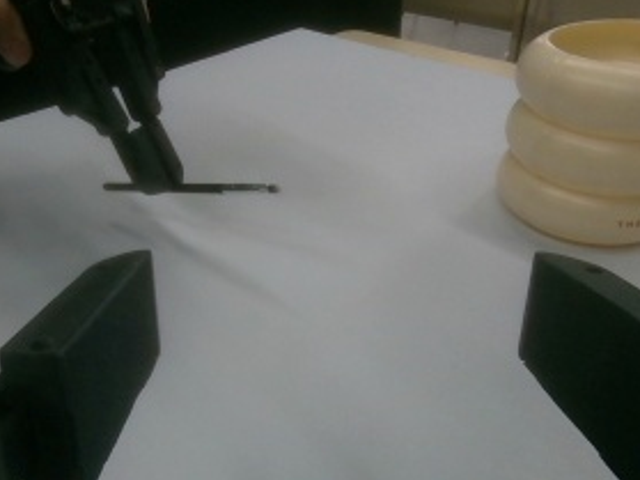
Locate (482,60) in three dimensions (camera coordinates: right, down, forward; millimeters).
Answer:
(188, -207, 587)

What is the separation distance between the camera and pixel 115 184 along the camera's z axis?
14.12 inches

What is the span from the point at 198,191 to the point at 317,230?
8.0 centimetres

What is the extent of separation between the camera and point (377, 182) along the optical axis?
35.6 cm

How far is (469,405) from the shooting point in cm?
21.3

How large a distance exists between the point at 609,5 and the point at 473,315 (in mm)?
1519

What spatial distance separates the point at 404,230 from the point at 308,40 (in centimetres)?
40.0

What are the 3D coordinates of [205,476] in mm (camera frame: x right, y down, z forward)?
(-45, 92, 192)

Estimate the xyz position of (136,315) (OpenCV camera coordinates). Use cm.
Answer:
(-3.2, 1.3, 8.5)

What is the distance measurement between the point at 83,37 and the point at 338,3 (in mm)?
1331

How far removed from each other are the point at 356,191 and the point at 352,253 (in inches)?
2.67

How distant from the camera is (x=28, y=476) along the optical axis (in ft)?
0.21

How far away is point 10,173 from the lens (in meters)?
0.39

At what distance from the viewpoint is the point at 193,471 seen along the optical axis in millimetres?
193

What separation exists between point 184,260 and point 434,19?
174.1 cm

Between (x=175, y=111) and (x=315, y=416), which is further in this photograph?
(x=175, y=111)

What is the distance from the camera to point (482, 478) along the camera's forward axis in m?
0.19

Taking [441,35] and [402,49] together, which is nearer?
[402,49]

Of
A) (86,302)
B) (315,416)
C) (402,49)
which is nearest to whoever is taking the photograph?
(86,302)

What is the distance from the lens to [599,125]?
247 mm

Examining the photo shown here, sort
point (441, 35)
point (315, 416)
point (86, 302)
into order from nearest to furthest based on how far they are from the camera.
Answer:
1. point (86, 302)
2. point (315, 416)
3. point (441, 35)

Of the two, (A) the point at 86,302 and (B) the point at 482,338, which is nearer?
(A) the point at 86,302

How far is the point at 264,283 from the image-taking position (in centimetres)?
27.8
